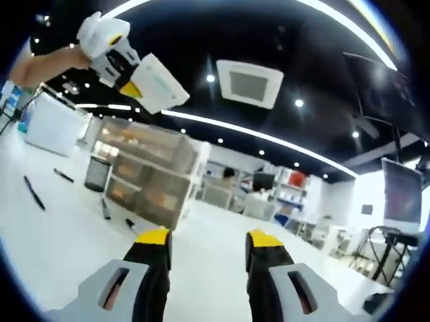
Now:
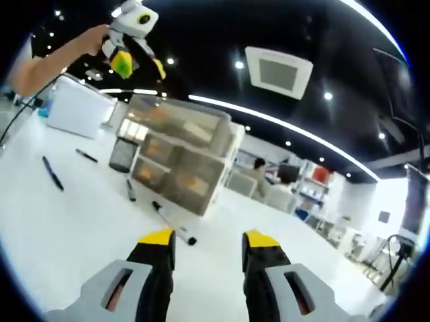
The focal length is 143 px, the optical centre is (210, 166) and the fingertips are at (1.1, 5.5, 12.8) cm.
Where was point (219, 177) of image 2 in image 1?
[186, 193]
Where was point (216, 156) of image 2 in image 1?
[182, 174]
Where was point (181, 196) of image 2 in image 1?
[152, 213]
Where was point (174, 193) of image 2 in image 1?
[145, 210]
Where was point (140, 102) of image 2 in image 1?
[111, 124]
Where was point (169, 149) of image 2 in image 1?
[139, 169]
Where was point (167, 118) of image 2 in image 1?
[135, 139]
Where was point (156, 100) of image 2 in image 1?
[125, 122]
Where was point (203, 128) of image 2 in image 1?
[167, 148]
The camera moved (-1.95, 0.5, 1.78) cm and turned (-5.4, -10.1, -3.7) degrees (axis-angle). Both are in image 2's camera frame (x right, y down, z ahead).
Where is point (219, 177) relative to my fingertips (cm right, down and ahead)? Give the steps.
Match in image 1: (186, 193)
Lens distortion: small
Without the rotation = (186, 193) rotated by (5.4, 10.1, 3.7) degrees = (210, 178)
Parallax in x = 210 - 219 = -9 px, too small to triangulate
Depth by eye ≈ 30.9 cm
Right of the camera = (x - centre x) × depth / focal length = (219 - 210) × 30.9 / 143 = 1.9 cm
Down from the camera = (y - centre y) × depth / focal length = (177 - 166) × 30.9 / 143 = 2.4 cm
From the fingertips = (right, down, depth) - fingertips = (1.9, 2.4, 30.9) - (1.1, 5.5, 12.8) = (0.8, -3.1, 18.1) cm
Is that point where the fingertips would close? no
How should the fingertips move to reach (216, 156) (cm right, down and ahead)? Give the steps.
Match in image 1: (182, 174)
Lens distortion: small
Without the rotation = (182, 174) rotated by (5.4, 10.1, 3.7) degrees = (208, 159)
Parallax in x = 208 - 216 = -8 px, too small to triangulate
Depth by eye ≈ 31.1 cm
Right of the camera = (x - centre x) × depth / focal length = (216 - 210) × 31.1 / 143 = 1.3 cm
Down from the camera = (y - centre y) × depth / focal length = (156 - 166) × 31.1 / 143 = -2.2 cm
From the fingertips = (right, down, depth) - fingertips = (1.3, -2.2, 31.1) - (1.1, 5.5, 12.8) = (0.2, -7.7, 18.3) cm
Is that point where the fingertips would close? no
